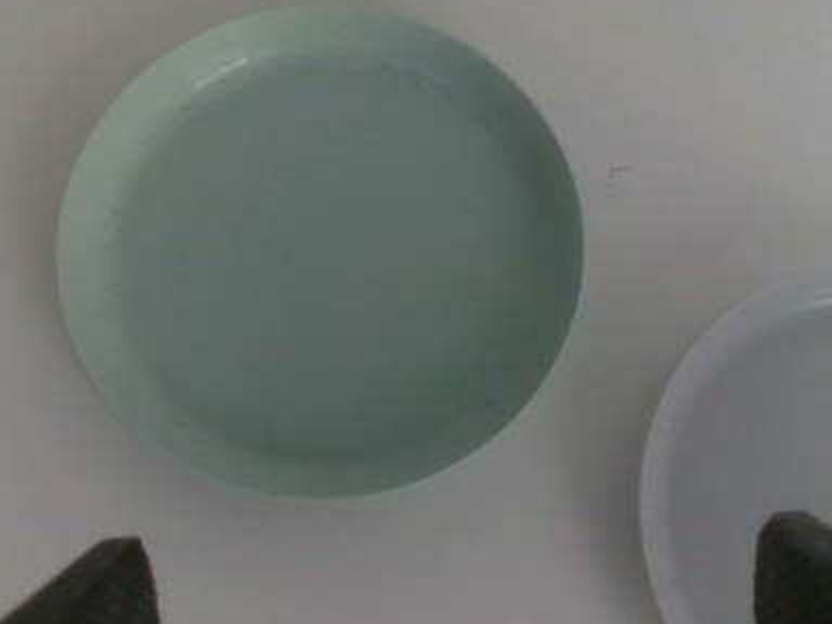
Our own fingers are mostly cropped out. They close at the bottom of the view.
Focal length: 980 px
The mint green bowl at (x=319, y=228): still ahead of the fingertips after they advance 5 inches in the direction they face? Format: JSON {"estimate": true}
teleop check: sideways distance from claw to the mint green bowl at (x=319, y=228) in inches? Format: JSON Count right as positive. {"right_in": -1.9}
